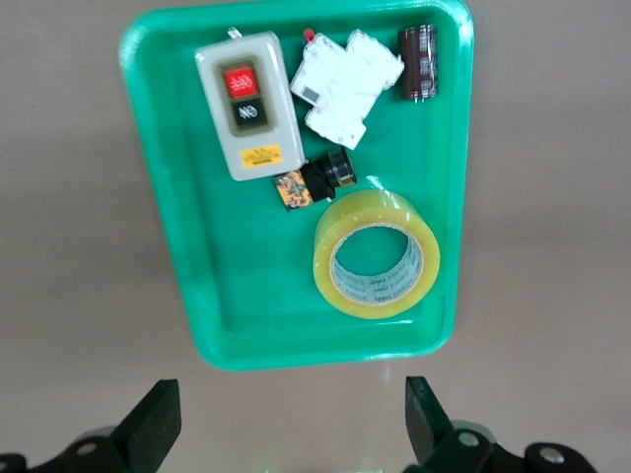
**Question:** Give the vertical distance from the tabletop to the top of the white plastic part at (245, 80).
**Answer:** 0.053 metres

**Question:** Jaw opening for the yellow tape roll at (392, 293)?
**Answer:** 0.108 metres

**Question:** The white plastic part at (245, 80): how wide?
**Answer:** 0.058 metres

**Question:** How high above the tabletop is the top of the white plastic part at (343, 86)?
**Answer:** 0.036 metres

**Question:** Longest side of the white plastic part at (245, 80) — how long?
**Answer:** 0.096 metres

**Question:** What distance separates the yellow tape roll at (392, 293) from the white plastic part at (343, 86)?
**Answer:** 0.187 metres

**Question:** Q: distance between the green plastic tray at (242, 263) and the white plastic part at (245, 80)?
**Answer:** 0.179 metres

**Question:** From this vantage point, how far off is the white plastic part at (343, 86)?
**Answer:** 0.285 metres

